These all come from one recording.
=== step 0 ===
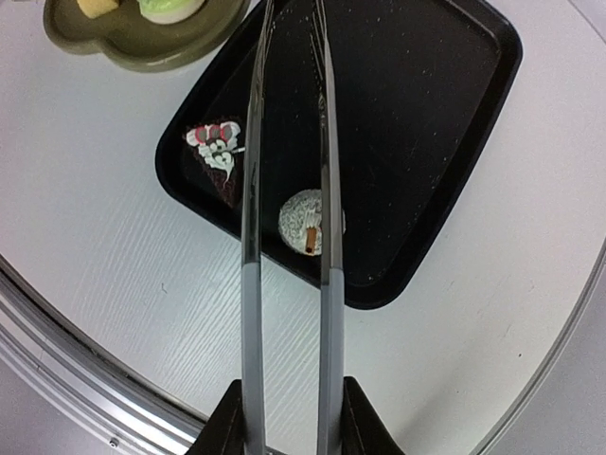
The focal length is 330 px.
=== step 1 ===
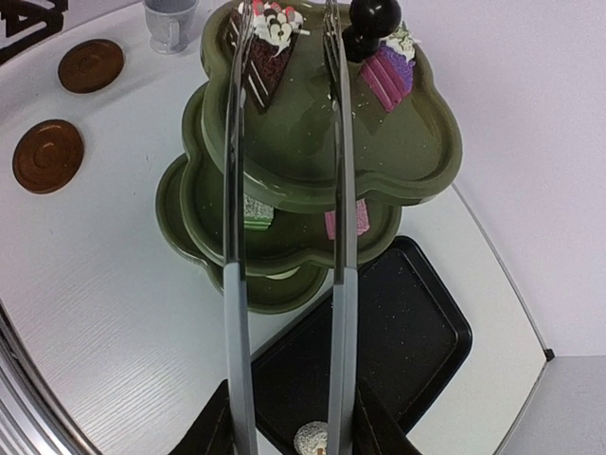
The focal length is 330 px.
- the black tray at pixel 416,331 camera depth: 464 mm
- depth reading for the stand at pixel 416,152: 210 mm
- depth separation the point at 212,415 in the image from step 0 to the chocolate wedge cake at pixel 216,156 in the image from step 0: 164 mm
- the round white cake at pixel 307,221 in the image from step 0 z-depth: 251 mm
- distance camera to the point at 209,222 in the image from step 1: 271 mm
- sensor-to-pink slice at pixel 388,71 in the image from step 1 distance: 197 mm
